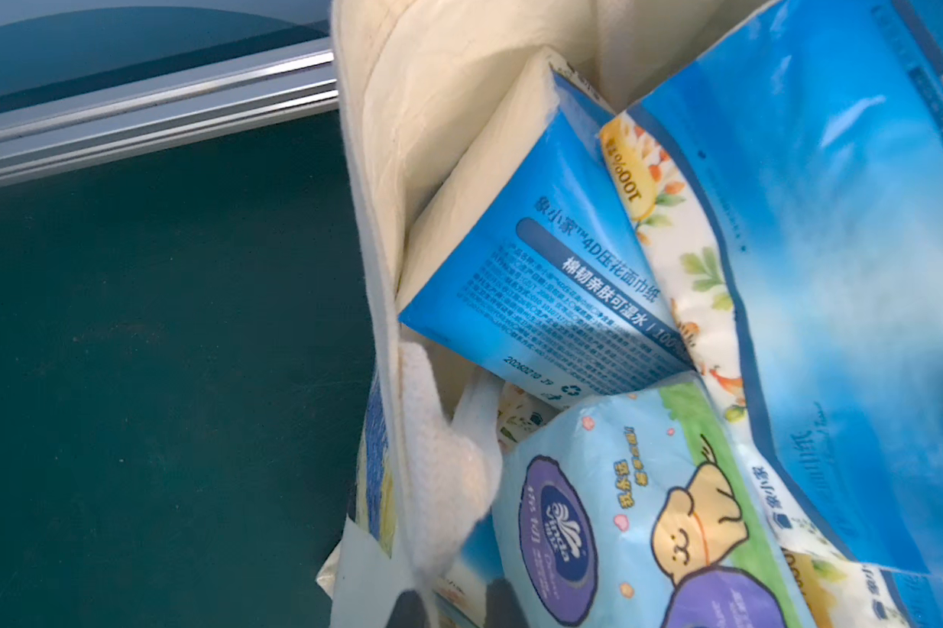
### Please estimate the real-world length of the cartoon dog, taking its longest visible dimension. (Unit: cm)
2.6

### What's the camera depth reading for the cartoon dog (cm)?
12.8

